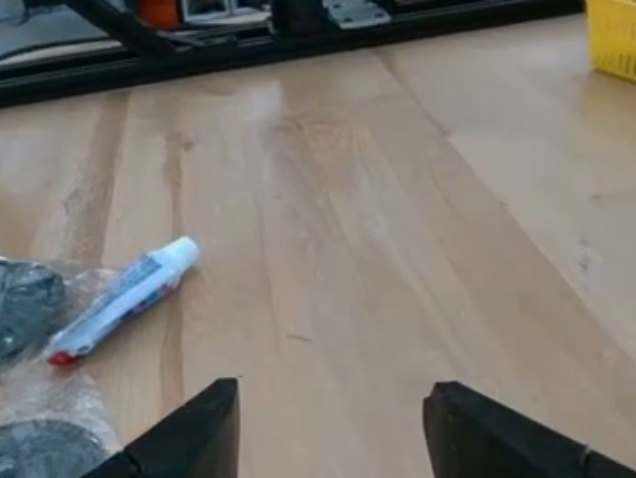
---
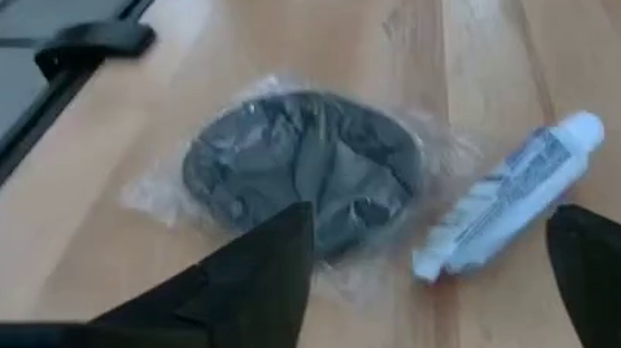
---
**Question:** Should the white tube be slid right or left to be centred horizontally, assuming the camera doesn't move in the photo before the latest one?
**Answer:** right

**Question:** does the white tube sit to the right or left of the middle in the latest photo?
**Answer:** right

